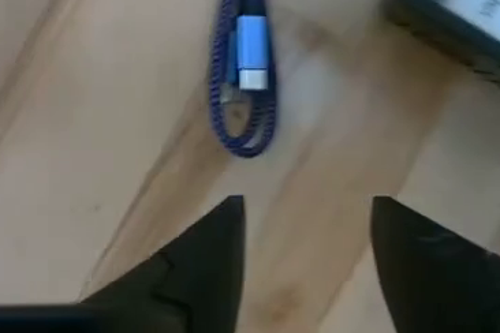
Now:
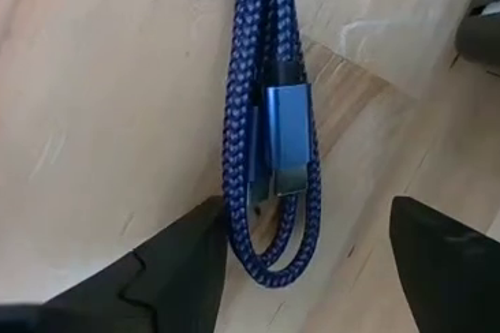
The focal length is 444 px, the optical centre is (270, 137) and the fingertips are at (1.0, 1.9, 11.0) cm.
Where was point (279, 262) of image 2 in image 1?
[250, 142]
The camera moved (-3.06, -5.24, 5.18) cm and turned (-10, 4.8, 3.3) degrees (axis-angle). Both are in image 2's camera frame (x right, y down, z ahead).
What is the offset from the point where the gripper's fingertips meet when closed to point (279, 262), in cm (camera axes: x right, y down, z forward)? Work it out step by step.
In image 1: (250, 142)
Lens distortion: small
Corrected for the turn = (250, 142) rotated by (10, -4.8, -3.3) degrees = (210, 66)
Shift in y = 66 - 262 = -196 px
Pixels from centre = 66 - 137 = -71 px
Depth = (focal length × move down - pixels from centre × move ahead) / shift = (444 × (-5.24) - (-71) × 5.18) / (-196) = (-2326.56 - (-367.78)) / (-196) = -1958.78 / (-196) = 10.0 cm
Right of the camera = (x - centre x) × depth / focal length = (279 - 270) × 10.0 / 444 = 0.2 cm
Down from the camera = (y - centre y) × depth / focal length = (262 - 137) × 10.0 / 444 = 2.8 cm
From the fingertips = (right, down, depth) - fingertips = (0.2, 2.8, 10.0) - (1.0, 1.9, 11.0) = (-0.8, 0.9, -1.0) cm
Would the fingertips close on that exact spot? yes
